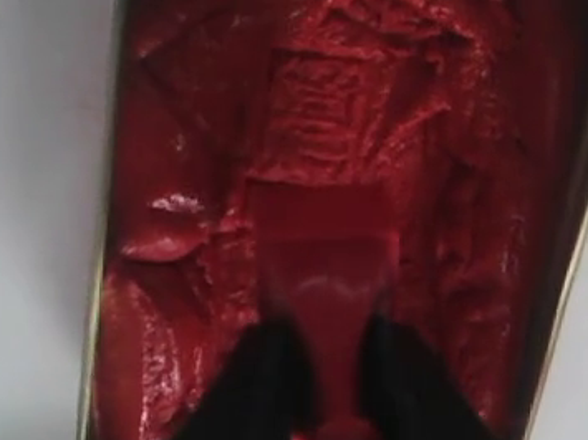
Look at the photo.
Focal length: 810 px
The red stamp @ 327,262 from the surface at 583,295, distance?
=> 7.2 cm
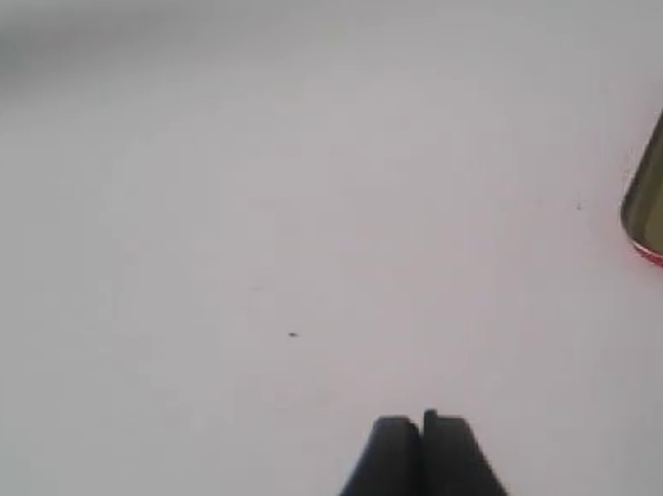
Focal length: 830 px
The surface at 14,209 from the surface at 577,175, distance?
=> 29.2 cm
